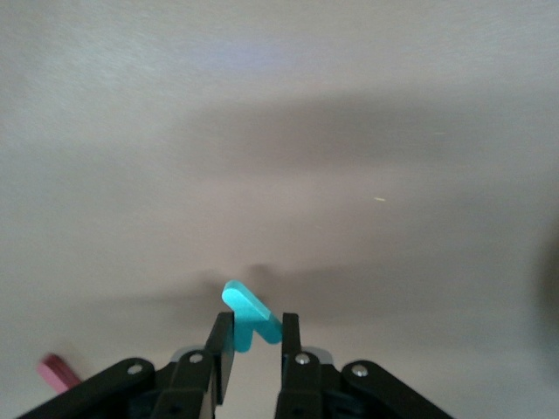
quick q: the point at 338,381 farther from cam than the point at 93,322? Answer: No.
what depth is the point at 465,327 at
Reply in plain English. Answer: The camera is 189 mm from the point at 465,327.
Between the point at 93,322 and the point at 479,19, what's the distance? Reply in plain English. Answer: Around 237 mm, point to point.
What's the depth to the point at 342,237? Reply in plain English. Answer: Depth: 170 mm.
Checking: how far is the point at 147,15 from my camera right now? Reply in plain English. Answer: Roughly 138 mm from the viewpoint.
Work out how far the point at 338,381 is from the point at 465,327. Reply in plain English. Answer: It comes to 114 mm.
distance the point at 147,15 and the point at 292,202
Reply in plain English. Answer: I get 101 mm.
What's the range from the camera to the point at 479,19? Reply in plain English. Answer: I'd say 141 mm.
